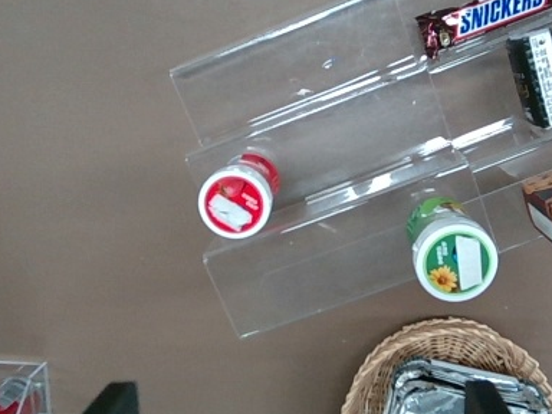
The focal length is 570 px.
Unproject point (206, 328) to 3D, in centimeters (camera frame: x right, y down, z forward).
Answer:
(-7.5, 13.3, 64.5)

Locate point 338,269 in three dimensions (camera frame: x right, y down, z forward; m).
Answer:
(0.056, 0.056, 0.507)

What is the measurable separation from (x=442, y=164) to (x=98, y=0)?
36.3 cm

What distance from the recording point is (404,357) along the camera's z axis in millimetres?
593

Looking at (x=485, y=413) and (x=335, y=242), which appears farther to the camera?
(x=335, y=242)

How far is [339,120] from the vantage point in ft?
1.85

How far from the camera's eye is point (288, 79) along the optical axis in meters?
0.56

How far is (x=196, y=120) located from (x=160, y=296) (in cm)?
19.9

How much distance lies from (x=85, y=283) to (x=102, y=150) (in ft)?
0.49

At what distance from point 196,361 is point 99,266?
0.485 feet

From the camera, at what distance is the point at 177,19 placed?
564 millimetres

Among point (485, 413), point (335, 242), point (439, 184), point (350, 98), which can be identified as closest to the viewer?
point (485, 413)

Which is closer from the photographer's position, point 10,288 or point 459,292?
point 459,292

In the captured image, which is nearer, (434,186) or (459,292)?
(459,292)

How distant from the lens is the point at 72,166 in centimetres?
61.6

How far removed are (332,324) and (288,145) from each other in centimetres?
20.2

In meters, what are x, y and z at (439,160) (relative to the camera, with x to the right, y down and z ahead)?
(0.153, -0.044, 0.521)

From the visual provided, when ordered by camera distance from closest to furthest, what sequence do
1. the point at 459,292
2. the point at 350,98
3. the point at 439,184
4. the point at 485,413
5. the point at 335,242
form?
the point at 485,413 < the point at 459,292 < the point at 439,184 < the point at 335,242 < the point at 350,98

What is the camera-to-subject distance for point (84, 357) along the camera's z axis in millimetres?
672

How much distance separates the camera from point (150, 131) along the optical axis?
596 mm

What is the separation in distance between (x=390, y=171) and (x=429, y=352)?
0.20 m

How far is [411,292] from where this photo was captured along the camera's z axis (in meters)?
0.61

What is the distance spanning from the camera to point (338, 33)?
54.3 centimetres
